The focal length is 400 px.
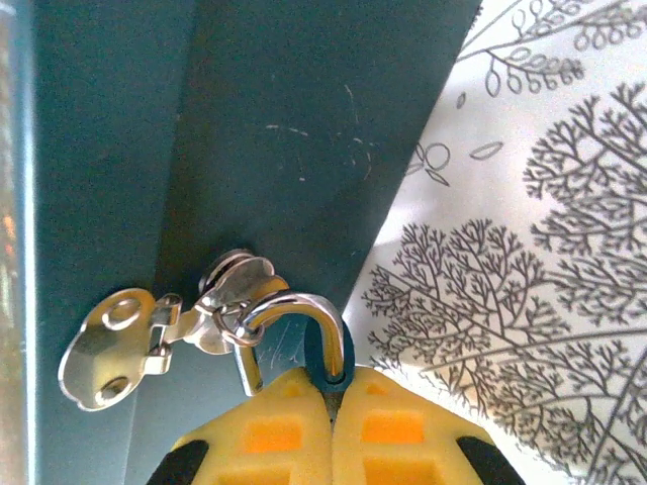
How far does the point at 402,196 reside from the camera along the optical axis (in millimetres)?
95

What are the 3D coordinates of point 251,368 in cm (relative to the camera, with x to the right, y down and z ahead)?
(-1.5, 2.5, 7.9)

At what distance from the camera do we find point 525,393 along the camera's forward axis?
82mm

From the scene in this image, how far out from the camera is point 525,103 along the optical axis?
0.074m

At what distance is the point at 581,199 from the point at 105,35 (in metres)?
0.076

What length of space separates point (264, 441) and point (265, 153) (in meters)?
0.049

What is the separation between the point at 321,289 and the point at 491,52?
6.3 centimetres

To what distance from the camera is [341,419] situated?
0.224 feet

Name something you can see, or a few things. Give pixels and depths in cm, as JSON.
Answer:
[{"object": "tiny teal padlock", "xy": [341, 366], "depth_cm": 8.4}]

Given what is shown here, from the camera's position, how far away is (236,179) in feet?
0.199

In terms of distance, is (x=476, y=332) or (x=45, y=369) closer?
(x=45, y=369)

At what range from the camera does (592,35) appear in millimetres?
66

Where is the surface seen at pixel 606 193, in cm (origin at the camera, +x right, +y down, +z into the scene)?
(4.9, -0.8, 6.8)

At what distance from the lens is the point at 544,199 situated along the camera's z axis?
74 mm

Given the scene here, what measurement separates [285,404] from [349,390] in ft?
0.045

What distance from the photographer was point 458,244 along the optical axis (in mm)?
87

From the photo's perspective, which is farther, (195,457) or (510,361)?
(510,361)
